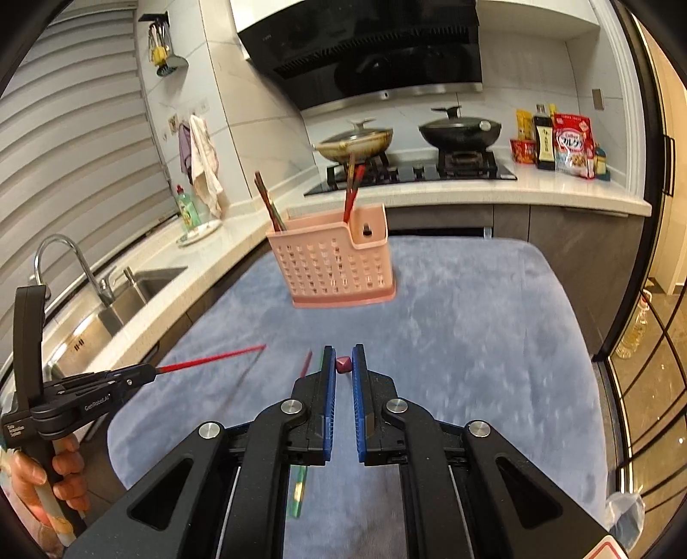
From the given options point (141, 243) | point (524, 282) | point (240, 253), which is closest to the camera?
point (524, 282)

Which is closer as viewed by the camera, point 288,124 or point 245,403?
point 245,403

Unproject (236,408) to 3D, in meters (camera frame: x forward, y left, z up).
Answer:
(0.315, 0.148, -0.162)

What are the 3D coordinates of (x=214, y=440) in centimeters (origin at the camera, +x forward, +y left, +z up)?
(6.1, 3.7, -4.3)

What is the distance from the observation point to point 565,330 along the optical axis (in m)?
0.284

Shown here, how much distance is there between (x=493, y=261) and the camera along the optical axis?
0.460 m

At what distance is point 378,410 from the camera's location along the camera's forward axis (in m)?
0.081

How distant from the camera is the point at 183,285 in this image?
1.809 ft

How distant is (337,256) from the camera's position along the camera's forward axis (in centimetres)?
40.0

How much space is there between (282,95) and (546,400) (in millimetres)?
1439

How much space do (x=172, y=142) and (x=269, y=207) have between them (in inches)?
35.97

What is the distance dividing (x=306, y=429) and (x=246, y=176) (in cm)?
100.1

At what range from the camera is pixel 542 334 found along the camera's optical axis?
0.965 ft

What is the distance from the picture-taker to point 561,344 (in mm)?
268

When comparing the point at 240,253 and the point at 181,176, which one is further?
the point at 181,176

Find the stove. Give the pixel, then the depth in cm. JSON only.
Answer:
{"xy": [411, 171], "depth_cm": 89.4}

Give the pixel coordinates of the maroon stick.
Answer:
(343,365)

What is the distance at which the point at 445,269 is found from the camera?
1.553 ft

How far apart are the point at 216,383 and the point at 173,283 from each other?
37.3 centimetres
